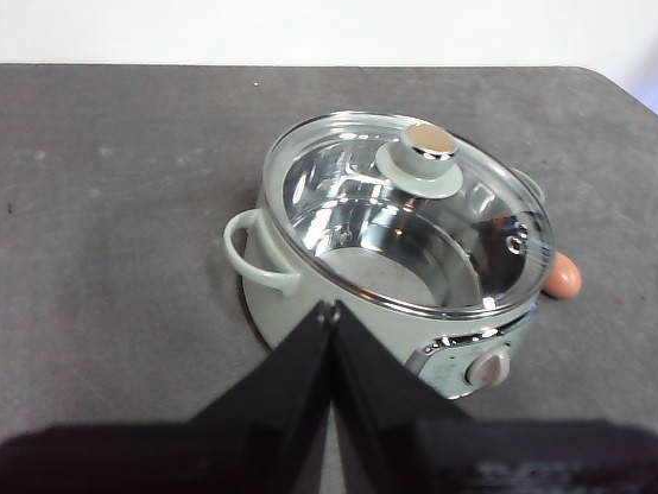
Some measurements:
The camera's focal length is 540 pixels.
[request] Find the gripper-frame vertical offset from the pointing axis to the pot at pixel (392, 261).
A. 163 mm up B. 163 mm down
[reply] B. 163 mm down
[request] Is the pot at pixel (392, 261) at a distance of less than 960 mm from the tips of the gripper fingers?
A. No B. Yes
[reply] B. Yes
